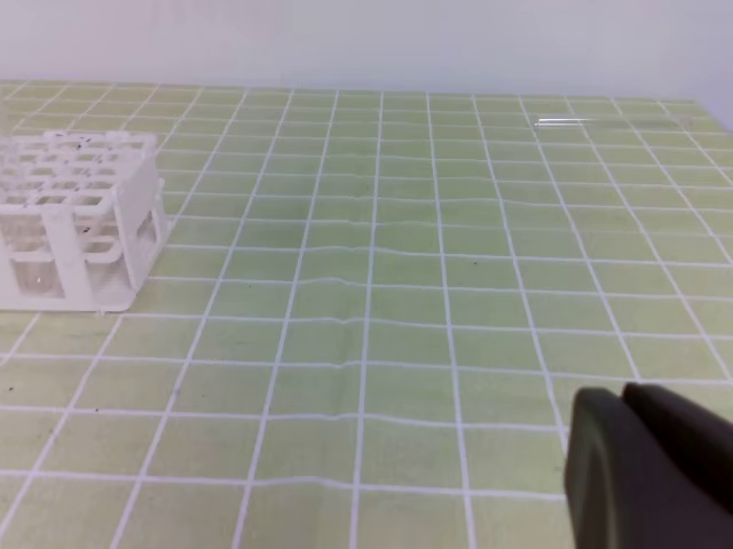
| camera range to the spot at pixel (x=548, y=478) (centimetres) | 30.8 |
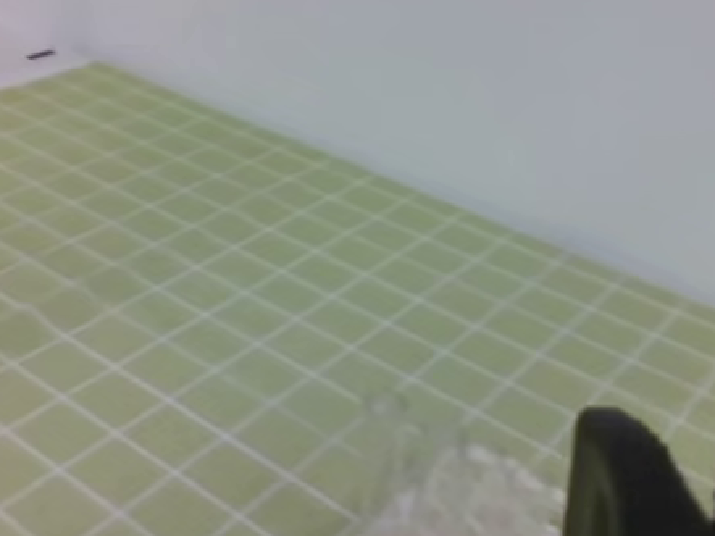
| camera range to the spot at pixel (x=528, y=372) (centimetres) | 64.0 |
